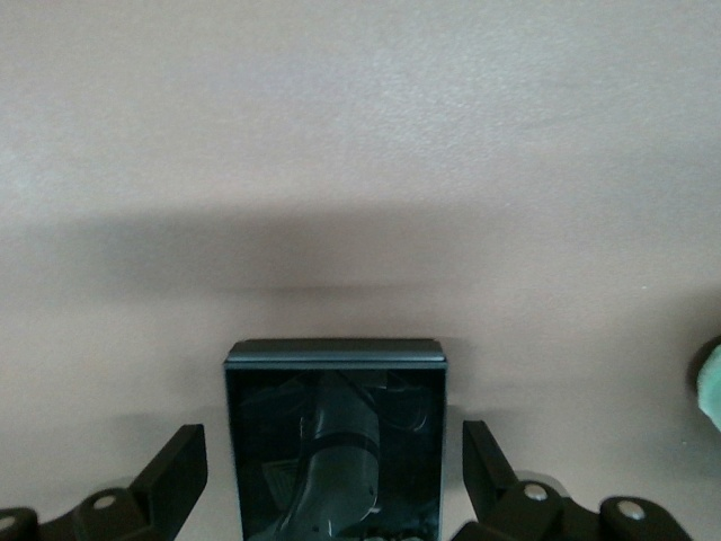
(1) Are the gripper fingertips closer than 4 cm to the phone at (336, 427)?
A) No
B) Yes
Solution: B
